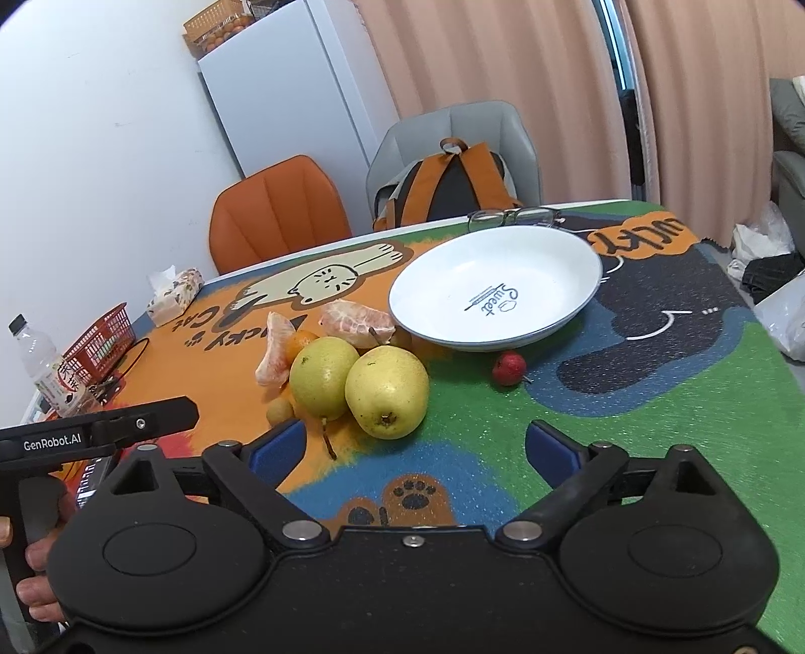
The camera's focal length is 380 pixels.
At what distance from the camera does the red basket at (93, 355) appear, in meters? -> 0.553 m or so.
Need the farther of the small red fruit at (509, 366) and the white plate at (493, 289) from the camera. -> The white plate is deeper.
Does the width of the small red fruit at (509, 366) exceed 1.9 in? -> no
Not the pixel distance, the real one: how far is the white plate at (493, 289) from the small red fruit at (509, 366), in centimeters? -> approx 13.5 cm
